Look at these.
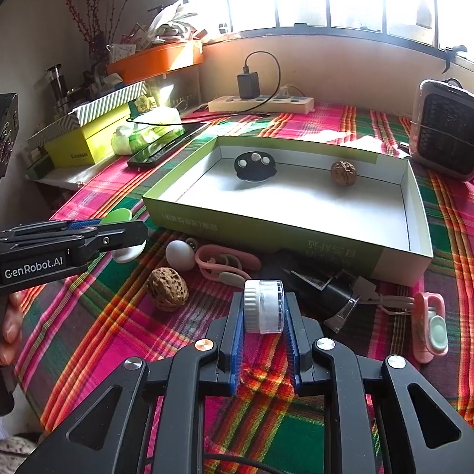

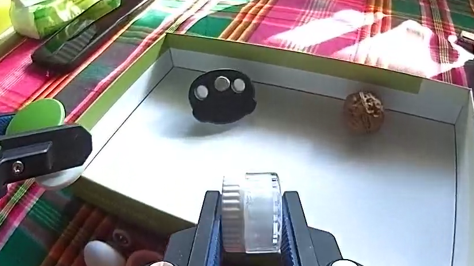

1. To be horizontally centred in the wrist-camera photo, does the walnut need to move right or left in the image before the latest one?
left
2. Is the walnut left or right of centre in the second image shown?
right
